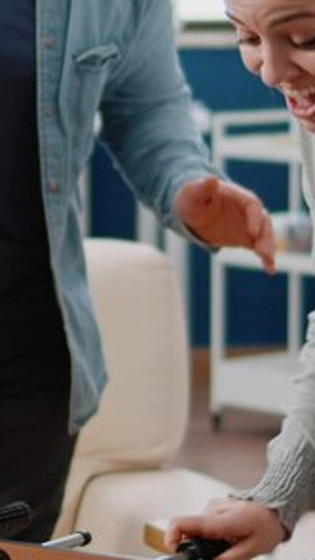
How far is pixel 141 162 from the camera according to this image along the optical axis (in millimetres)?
2972

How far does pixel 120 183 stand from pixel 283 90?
526 cm

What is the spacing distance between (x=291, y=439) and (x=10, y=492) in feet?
2.08

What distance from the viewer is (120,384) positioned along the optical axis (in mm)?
3730

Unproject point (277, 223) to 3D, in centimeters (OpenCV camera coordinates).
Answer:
(37, -17, 617)

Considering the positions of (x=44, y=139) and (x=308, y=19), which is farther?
(x=44, y=139)

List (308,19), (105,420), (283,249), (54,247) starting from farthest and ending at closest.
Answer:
(283,249), (105,420), (54,247), (308,19)

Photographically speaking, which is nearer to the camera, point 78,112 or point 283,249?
point 78,112

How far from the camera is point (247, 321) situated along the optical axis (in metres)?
7.47

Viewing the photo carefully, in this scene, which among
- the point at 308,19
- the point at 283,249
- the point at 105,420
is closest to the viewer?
the point at 308,19

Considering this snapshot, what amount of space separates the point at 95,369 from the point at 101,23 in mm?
482

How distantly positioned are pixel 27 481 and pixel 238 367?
359cm

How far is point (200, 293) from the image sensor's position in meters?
7.40

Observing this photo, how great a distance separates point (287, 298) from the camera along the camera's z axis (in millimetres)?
7439

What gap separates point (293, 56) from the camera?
1.92 meters

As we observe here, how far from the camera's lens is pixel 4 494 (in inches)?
107

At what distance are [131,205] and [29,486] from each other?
458cm

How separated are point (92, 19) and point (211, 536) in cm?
95

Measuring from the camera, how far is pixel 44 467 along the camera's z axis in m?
2.75

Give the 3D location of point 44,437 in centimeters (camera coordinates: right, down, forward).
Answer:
(-15, 21, 275)

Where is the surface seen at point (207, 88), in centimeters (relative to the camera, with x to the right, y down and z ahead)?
(18, -69, 732)

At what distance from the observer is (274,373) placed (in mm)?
6187

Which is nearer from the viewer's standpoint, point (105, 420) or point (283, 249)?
point (105, 420)
